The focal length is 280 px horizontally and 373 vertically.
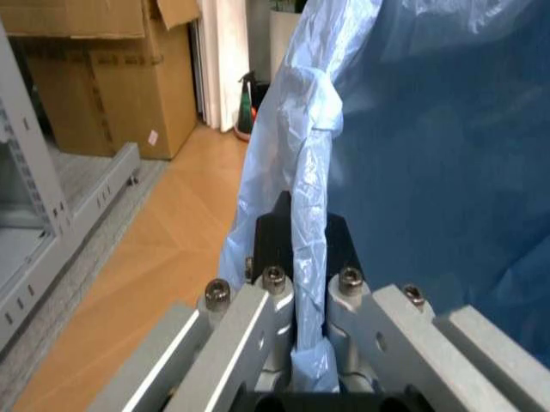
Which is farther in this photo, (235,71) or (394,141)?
(235,71)

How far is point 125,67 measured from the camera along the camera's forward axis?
104.2 cm

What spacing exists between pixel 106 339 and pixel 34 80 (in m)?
0.964

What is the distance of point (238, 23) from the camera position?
127.1 cm

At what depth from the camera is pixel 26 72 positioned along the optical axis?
112.3 cm

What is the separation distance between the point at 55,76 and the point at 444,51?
137.3 cm

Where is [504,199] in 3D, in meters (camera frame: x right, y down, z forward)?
(0.152, -0.003, 0.178)

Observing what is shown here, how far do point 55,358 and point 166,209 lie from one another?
45.3 cm

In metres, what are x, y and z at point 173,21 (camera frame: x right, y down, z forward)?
(-0.372, -0.520, 1.027)

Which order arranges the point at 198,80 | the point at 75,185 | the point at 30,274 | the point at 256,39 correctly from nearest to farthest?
the point at 30,274
the point at 75,185
the point at 198,80
the point at 256,39

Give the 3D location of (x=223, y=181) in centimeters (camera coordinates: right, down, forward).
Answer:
(-19.5, -7.2, 108.8)

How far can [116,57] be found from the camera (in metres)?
1.029

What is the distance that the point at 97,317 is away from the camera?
0.661m

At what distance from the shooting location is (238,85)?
53.66 inches

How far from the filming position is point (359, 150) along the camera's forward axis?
18.4 centimetres

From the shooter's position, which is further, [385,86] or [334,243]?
[385,86]

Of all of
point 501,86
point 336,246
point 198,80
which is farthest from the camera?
point 198,80

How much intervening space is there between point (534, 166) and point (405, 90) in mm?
88

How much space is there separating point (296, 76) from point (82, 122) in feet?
4.386

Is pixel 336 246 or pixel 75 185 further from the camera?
pixel 75 185

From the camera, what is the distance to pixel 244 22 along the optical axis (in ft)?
4.202

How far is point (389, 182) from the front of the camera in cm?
19.4

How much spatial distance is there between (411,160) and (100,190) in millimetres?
937
